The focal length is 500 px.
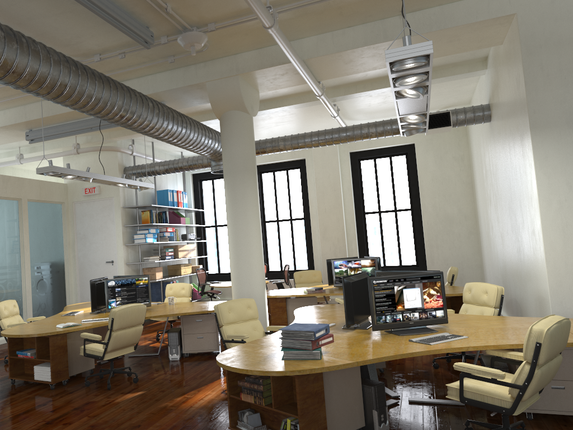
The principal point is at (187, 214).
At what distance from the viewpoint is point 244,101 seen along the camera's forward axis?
7.32 metres

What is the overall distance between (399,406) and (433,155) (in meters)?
9.06

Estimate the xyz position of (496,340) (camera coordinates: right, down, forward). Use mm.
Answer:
(2590, 1054, 4164)

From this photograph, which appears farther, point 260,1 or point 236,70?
point 236,70

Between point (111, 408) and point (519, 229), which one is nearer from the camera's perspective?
point (111, 408)

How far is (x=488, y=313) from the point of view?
5862mm

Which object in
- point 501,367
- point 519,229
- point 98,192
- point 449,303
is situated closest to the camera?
point 501,367

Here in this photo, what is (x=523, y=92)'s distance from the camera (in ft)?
19.0

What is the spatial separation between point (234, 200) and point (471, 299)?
3349mm

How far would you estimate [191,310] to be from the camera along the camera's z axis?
758 centimetres

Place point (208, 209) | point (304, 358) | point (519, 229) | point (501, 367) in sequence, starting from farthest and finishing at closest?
point (208, 209)
point (519, 229)
point (501, 367)
point (304, 358)

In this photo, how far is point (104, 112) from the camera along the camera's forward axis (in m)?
5.87

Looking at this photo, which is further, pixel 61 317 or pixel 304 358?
pixel 61 317

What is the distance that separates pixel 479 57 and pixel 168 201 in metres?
7.51

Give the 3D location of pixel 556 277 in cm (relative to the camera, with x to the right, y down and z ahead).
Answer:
(409, 70, 549)

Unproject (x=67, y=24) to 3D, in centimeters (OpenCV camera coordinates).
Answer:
(-142, -227, 592)

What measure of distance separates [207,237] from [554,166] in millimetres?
15346

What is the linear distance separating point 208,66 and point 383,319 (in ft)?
14.5

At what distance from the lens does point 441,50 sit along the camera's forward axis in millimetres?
6769

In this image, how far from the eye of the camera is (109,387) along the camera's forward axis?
6136 millimetres

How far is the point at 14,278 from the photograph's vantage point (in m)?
10.7

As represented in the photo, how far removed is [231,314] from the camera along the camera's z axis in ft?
19.5

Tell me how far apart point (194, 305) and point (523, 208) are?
4.83m
